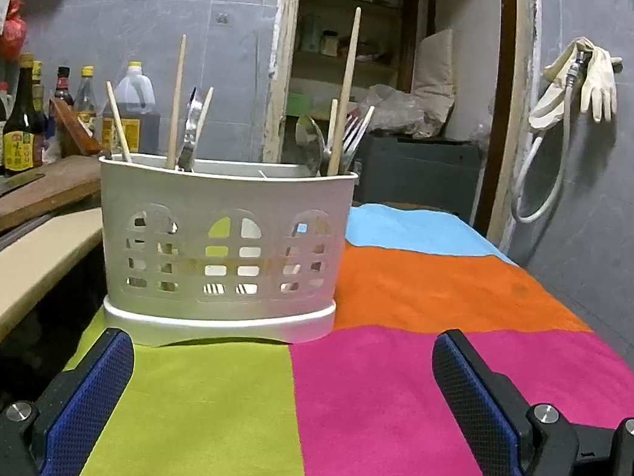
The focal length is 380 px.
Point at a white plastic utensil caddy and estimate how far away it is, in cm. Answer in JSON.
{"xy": [228, 248], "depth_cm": 24.2}
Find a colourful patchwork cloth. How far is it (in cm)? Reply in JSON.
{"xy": [241, 466], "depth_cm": 15.6}
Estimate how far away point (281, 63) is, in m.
0.841
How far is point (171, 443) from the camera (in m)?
0.164
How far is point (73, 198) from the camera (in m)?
0.473
